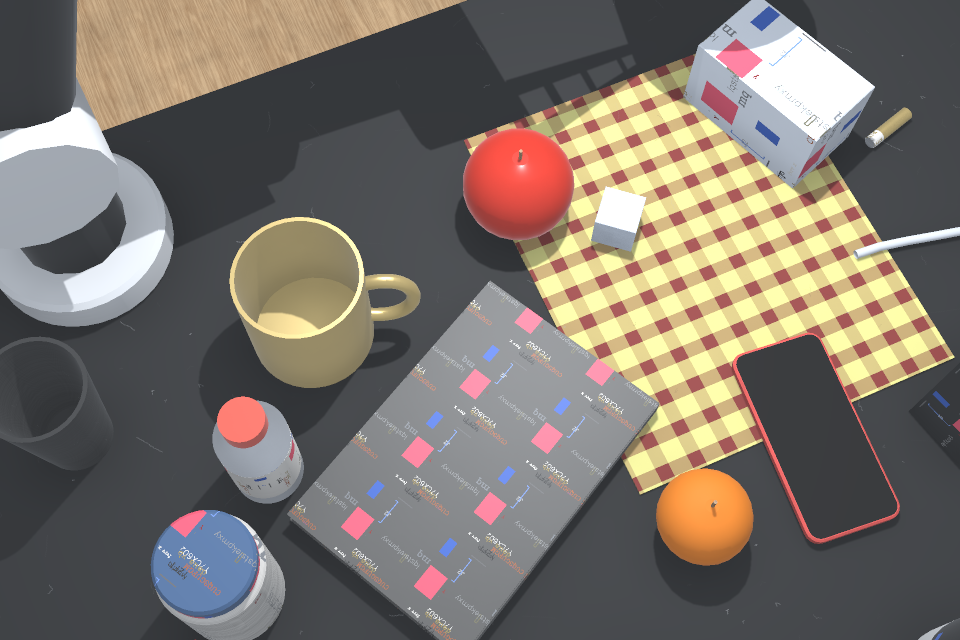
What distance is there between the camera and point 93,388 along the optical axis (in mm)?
805

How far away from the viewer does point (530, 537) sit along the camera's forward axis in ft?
2.73

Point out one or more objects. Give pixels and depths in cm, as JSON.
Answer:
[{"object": "jar", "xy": [217, 576], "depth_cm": 72.8}, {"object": "box", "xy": [776, 90], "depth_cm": 90.6}]

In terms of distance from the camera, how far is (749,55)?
36.13 inches

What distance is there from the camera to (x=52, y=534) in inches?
33.37

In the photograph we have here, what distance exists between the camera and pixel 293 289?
36.10 inches

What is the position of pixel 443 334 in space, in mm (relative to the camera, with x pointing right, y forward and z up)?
(-27, 889, -11)

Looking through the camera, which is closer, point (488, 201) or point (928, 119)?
point (488, 201)

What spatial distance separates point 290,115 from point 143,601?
0.40 metres

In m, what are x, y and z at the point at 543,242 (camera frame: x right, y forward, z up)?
(0.049, 0.937, 0.060)

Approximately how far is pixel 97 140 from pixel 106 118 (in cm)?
112.7

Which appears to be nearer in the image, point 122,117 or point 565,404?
point 565,404

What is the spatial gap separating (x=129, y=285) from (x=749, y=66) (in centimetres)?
48.8

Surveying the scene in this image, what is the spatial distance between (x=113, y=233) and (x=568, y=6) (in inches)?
16.55

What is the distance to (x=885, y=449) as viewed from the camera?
0.88 meters

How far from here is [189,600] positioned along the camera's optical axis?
2.369 feet

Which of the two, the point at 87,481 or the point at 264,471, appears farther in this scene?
the point at 87,481

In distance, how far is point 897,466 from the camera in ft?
2.86
